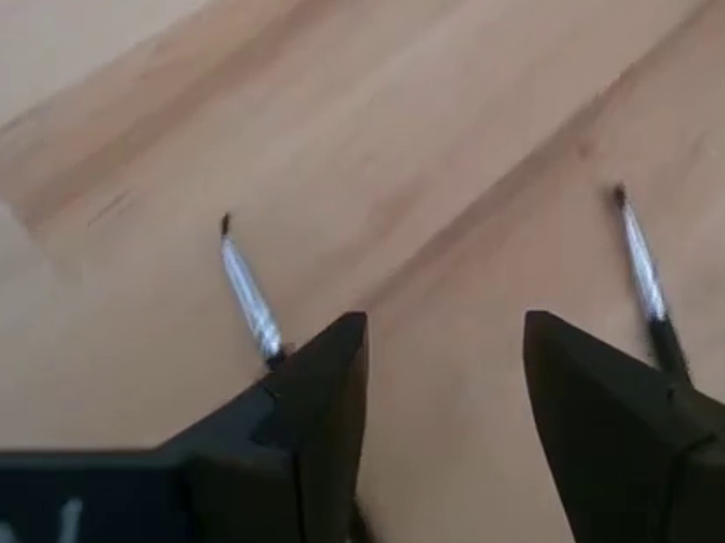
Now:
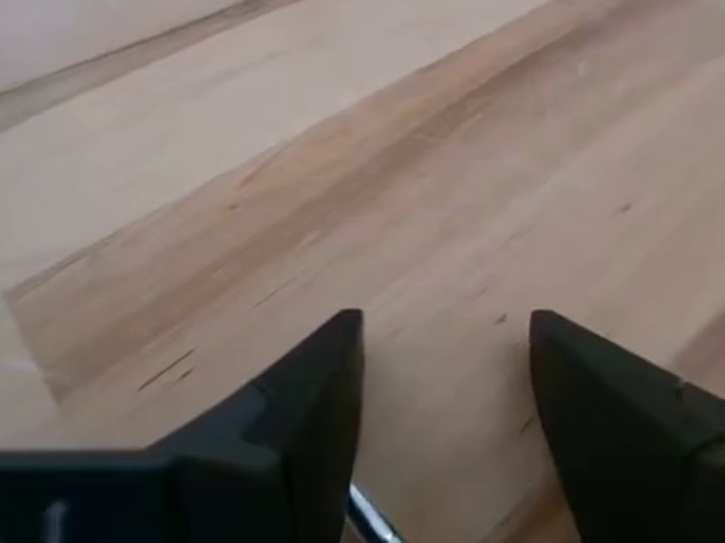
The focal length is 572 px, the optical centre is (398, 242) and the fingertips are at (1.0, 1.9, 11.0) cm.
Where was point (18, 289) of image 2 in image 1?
out of view
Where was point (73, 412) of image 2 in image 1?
[42, 240]
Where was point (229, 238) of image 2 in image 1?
[147, 101]
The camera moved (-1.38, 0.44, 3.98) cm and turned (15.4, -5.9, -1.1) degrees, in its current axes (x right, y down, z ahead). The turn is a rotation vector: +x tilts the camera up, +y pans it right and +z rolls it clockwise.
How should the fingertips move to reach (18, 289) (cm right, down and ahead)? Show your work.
Match in image 1: out of view, so can't triangulate
Depth ≈ 11.4 cm
Right of the camera = (x − centre x) × depth / focal length = (18 − 398) × 11.4 / 572 = -7.6 cm
Down from the camera = (y − centre y) × depth / focal length = (289 − 242) × 11.4 / 572 = 0.9 cm
From the fingertips = (right, down, depth) − fingertips = (-7.6, 0.9, 11.4) − (1.0, 1.9, 11.0) = (-8.6, -1.0, 0.4) cm
Between the fingers? no
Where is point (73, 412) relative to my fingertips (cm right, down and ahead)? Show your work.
Match in image 1: (42, 240)
Lens distortion: small
Without the rotation = (42, 240) rotated by (-15.4, 5.9, 1.1) degrees = (108, 387)
Parallax in x = 108 − 73 = 35 px
Pixels from centre = 108 − 398 = -290 px
Depth = (focal length × move right − pixels from centre × move ahead) / parallax = (572 × (-1.38) − (-290) × 3.98) / 35 = (-789.36 − (-1154.2)) / 35 = 364.84 / 35 = 10.4 cm
Right of the camera = (x − centre x) × depth / focal length = (73 − 398) × 10.4 / 572 = -5.9 cm
Down from the camera = (y − centre y) × depth / focal length = (412 − 242) × 10.4 / 572 = 3.1 cm
From the fingertips = (right, down, depth) − fingertips = (-5.9, 3.1, 10.4) − (1.0, 1.9, 11.0) = (-6.9, 1.2, -0.6) cm
Between the fingers? no
